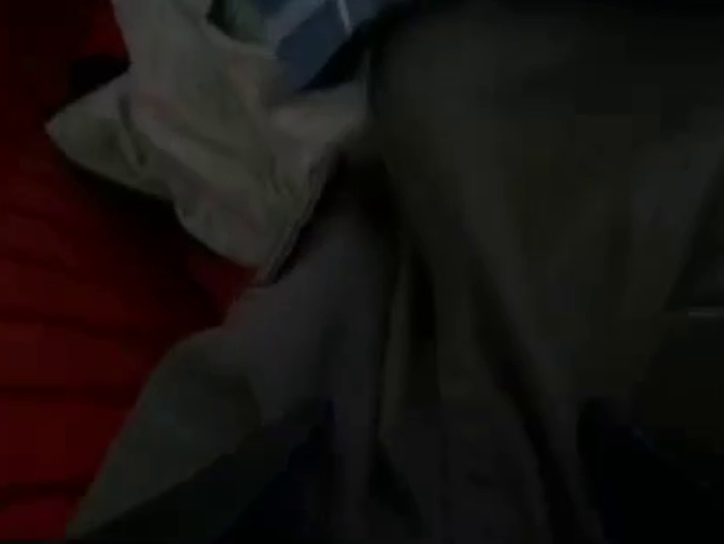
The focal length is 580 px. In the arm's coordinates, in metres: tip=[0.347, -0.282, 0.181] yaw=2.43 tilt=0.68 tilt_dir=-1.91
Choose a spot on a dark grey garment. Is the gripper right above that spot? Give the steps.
Dark grey garment: pixel (549, 231)
Going straight down, the gripper lands at: (468, 422)
Gap right in the image ~ 0.018 m
Gap up in the image ~ 0.041 m
Image right, in the arm's axes = (cos(yaw), sin(yaw)) = (cos(2.43), sin(2.43)) = (-0.757, 0.653)
Image up, in the arm's axes = (-sin(yaw), cos(yaw)) = (-0.653, -0.757)
Move = gap right * image right + gap up * image up = 0.018 * (-0.757, 0.653) + 0.041 * (-0.653, -0.757) = (-0.040, -0.019) m
Target = tip + move = (0.347, -0.282) + (-0.040, -0.019) = (0.307, -0.301) m
Distance to move = sqrt((-0.040)**2 + (-0.019)**2) = 0.044 m
Lined up (within 0.02 m)? 0.044 >= 0.02, so no
